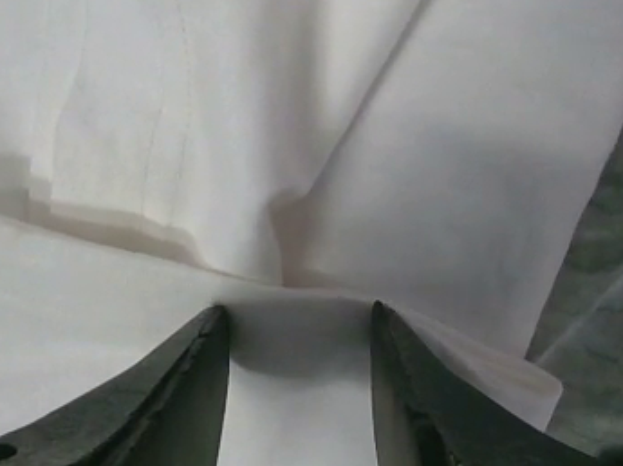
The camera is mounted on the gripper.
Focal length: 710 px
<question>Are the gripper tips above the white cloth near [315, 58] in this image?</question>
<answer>no</answer>
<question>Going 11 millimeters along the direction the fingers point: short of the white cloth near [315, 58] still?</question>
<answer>yes</answer>
